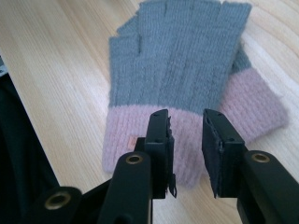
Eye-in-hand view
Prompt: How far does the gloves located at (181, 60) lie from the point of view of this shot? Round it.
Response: 16cm from the camera.

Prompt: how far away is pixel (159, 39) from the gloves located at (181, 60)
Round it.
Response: Roughly 3cm.

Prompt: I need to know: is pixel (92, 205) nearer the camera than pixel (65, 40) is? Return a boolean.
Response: true

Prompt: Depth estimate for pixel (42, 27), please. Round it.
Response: I'd say 23cm.

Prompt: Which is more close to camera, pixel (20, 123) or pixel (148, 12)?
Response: Pixel (148, 12), by the look of it.

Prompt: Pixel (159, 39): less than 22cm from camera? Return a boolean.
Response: true

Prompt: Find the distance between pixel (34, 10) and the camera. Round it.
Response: That's 23cm.

